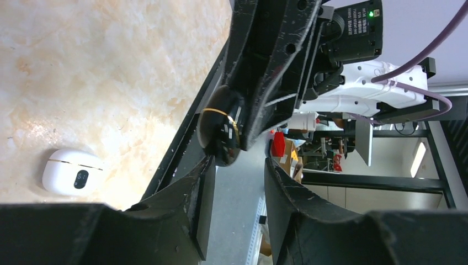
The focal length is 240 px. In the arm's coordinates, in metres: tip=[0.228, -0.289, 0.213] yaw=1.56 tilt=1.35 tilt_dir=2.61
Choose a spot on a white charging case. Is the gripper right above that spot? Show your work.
White charging case: pixel (73, 176)
Going straight down, the gripper lands at: (63, 163)
Gap right in the picture ≈ 0.010 m
Gap up in the picture ≈ -0.013 m
Picture right, in the arm's axes = (cos(yaw), sin(yaw)) = (cos(1.56), sin(1.56)) = (0.011, 1.000)
Picture up, in the arm's axes = (-sin(yaw), cos(yaw)) = (-1.000, 0.011)
Move = gap right × picture right + gap up × picture up = 0.010 × (0.011, 1.000) + (-0.013) × (-1.000, 0.011) = (0.013, 0.010) m
New position = tip + move = (0.228, -0.289) + (0.013, 0.010) = (0.241, -0.279) m
Distance to move = √(0.013² + 0.010²) = 0.016 m
Lined up (within 0.02 m)? 0.016 < 0.02, so yes
